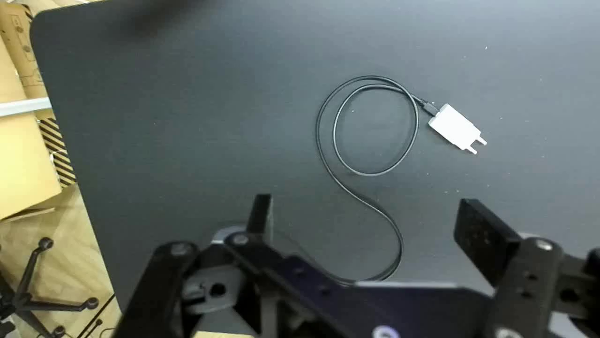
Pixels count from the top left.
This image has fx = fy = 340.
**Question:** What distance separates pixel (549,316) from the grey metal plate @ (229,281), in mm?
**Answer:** 88 mm or so.

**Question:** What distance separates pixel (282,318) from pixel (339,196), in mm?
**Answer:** 515 mm or so.

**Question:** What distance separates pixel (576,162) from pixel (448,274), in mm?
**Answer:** 269 mm or so.

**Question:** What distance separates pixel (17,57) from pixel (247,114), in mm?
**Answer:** 1471 mm or so.

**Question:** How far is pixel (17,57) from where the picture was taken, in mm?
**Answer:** Close to 1466 mm.

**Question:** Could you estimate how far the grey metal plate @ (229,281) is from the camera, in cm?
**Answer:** 11.4 cm or so.

